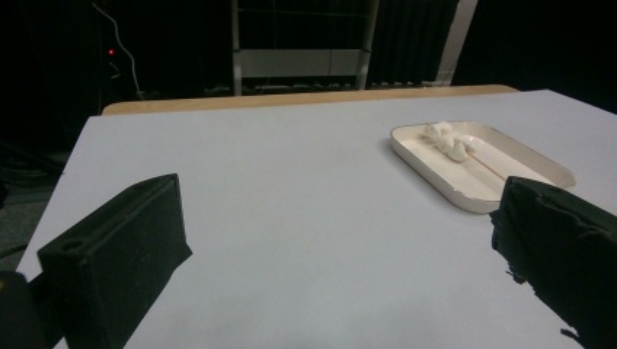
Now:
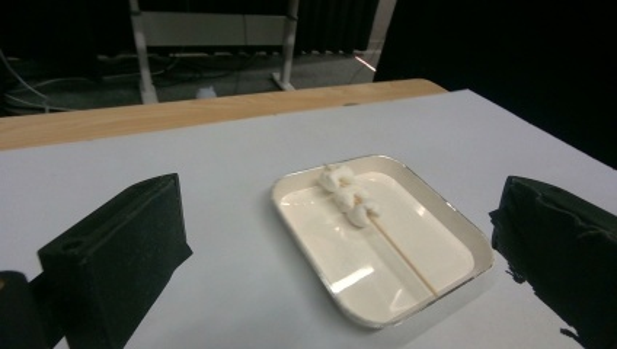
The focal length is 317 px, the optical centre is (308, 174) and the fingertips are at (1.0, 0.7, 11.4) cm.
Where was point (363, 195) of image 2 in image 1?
[460, 138]
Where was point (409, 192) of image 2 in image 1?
[496, 147]
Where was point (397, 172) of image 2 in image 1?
[485, 133]
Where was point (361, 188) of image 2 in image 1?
[458, 134]
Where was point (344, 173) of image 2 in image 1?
[444, 126]
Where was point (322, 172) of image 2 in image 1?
[426, 127]
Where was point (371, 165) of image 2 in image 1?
[463, 129]
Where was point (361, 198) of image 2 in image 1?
[459, 140]
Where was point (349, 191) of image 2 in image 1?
[449, 136]
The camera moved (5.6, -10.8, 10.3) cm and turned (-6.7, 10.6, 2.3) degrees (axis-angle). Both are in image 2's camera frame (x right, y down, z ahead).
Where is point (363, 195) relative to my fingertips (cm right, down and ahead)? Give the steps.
In image 1: (460, 138)
Lens distortion: small
With the camera's turn undone = (460, 138) rotated by (6.7, -10.6, -2.3) degrees = (393, 99)
Shift in y = 99 − 195 = -96 px
Pixels from centre = 99 − 174 = -75 px
Depth = (focal length × move down − pixels from centre × move ahead) / shift = (317 × (-10.8) − (-75) × 10.3) / (-96) = (-3423.6 − (-772.5)) / (-96) = -2651.1 / (-96) = 27.6 cm
Right of the camera = (x − centre x) × depth / focal length = (363 − 308) × 27.6 / 317 = 4.8 cm
Down from the camera = (y − centre y) × depth / focal length = (195 − 174) × 27.6 / 317 = 1.8 cm
From the fingertips = (right, down, depth) − fingertips = (4.8, 1.8, 27.6) − (1.0, 0.7, 11.4) = (3.8, 1.1, 16.2) cm
Between the fingers? no
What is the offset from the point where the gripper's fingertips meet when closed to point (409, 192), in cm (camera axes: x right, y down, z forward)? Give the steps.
In image 1: (496, 147)
Lens distortion: small
With the camera's turn undone = (496, 147) rotated by (6.7, -10.6, -2.3) degrees = (424, 107)
Shift in y = 107 − 192 = -85 px
Pixels from centre = 107 − 174 = -67 px
Depth = (focal length × move down − pixels from centre × move ahead) / shift = (317 × (-10.8) − (-67) × 10.3) / (-85) = (-3423.6 − (-690.1)) / (-85) = -2733.5 / (-85) = 32.2 cm
Right of the camera = (x − centre x) × depth / focal length = (409 − 308) × 32.2 / 317 = 10.3 cm
Down from the camera = (y − centre y) × depth / focal length = (192 − 174) × 32.2 / 317 = 1.8 cm
From the fingertips = (right, down, depth) − fingertips = (10.3, 1.8, 32.2) − (1.0, 0.7, 11.4) = (9.3, 1.1, 20.8) cm
Between the fingers? no
